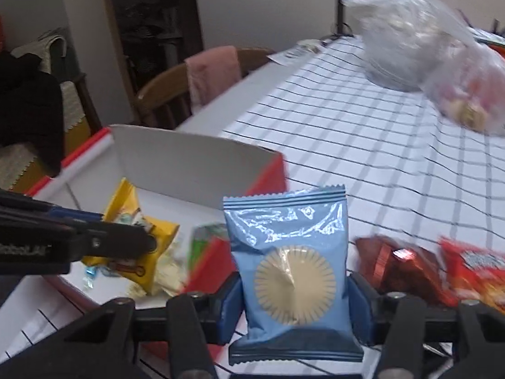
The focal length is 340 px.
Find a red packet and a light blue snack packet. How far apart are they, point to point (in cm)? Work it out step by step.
Red packet: pixel (482, 278), depth ≈ 29.7 cm
Light blue snack packet: pixel (289, 264), depth ≈ 13.5 cm
Gap across the image ≈ 19.4 cm
Depth gap = 29.7 - 13.5 = 16.2 cm
Straight-line distance = √(gap across the image² + depth gap²) = √(19.4² + 16.2²) = 25.3 cm
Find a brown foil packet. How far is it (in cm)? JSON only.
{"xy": [400, 266], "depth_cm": 28.8}
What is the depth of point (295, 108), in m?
0.649
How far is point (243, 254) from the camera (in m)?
0.140
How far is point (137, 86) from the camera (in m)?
2.906
